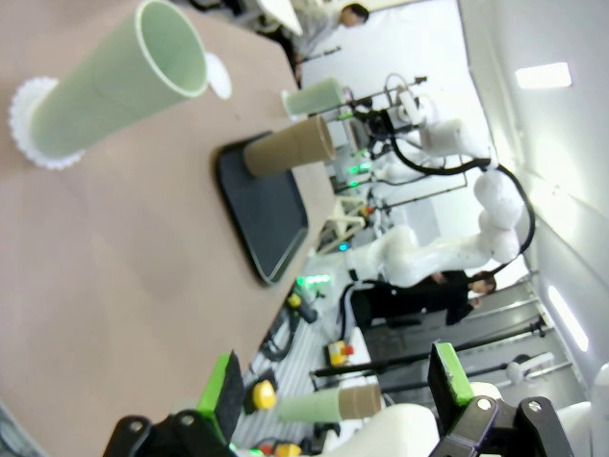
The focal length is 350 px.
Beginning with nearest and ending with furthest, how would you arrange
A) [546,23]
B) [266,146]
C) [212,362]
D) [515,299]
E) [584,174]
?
[212,362] < [266,146] < [546,23] < [584,174] < [515,299]

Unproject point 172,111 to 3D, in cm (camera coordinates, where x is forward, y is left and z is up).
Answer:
(46.8, 19.2, 17.2)

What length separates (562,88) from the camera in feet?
6.937

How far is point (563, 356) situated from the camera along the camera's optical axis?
283.0 centimetres

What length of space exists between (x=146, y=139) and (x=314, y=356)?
2.982 ft

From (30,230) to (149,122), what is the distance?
231 millimetres

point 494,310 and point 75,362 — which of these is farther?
point 494,310

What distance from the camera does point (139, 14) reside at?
0.181 metres

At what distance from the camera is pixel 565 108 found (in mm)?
2175

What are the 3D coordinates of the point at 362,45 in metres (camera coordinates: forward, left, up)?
(3.192, -0.581, 1.854)

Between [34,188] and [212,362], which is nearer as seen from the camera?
[34,188]

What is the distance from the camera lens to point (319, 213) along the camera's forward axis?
102.3 cm

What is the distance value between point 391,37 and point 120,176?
3514 millimetres

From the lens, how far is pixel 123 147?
362mm

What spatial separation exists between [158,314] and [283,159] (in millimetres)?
360

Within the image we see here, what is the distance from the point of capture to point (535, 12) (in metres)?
2.008

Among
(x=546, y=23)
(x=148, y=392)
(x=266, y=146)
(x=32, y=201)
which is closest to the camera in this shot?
(x=32, y=201)

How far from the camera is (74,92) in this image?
21.2 cm

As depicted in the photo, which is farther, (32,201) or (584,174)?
(584,174)

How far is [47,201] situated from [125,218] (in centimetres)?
10.0

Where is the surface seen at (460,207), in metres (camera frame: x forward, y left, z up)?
(2.763, -1.316, 0.182)

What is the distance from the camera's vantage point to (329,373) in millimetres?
871

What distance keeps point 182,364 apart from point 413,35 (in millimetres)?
3667
